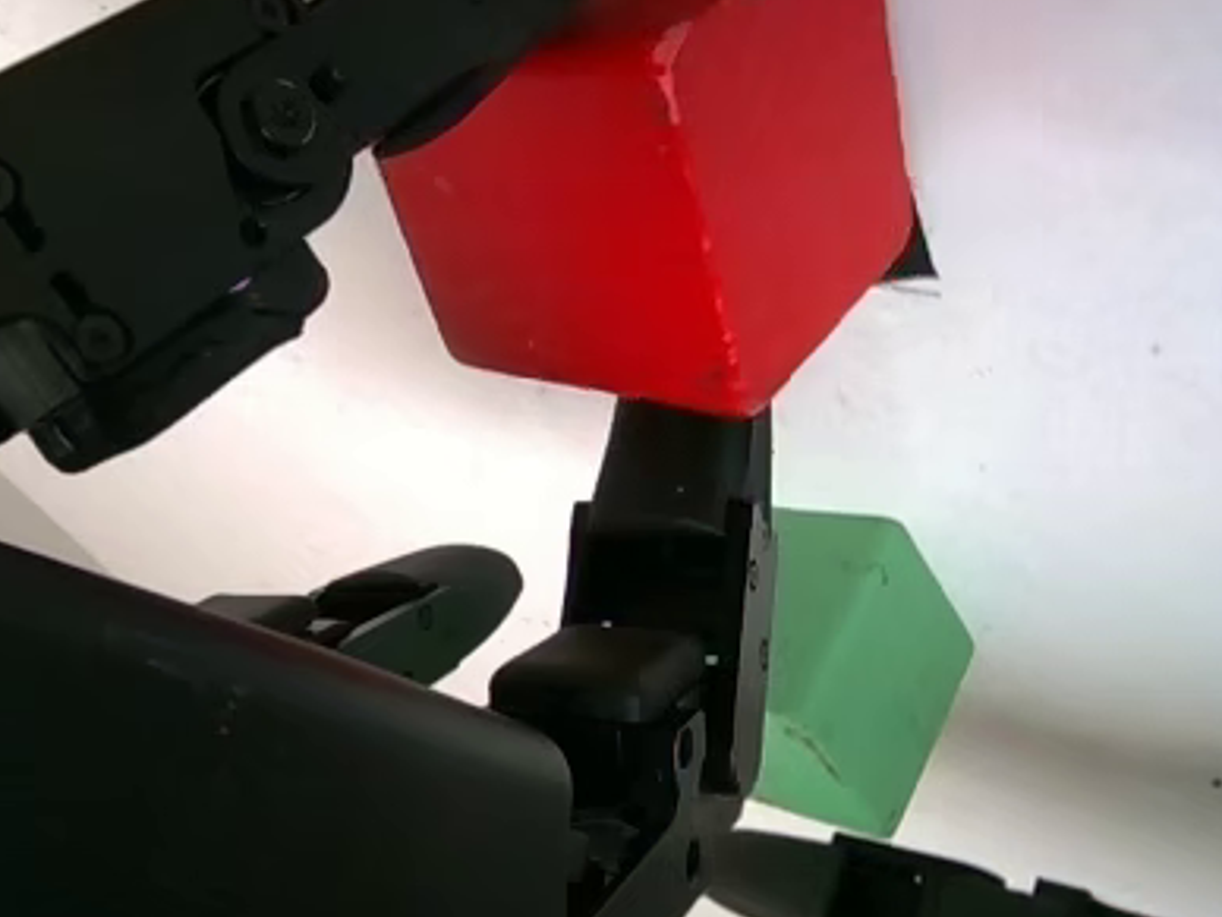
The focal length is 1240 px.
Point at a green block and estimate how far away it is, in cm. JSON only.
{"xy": [867, 631], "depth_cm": 24.6}
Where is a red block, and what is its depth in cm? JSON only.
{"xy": [672, 200], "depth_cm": 12.5}
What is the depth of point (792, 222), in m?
0.140
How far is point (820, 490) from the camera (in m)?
0.258
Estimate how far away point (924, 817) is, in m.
0.369
